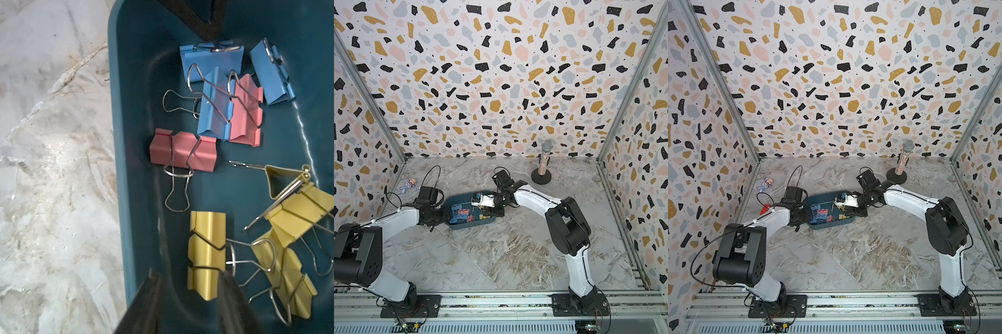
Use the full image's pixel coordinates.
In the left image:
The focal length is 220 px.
distance from fingertips to the yellow clip at pixel column 206, row 251?
6.7 cm

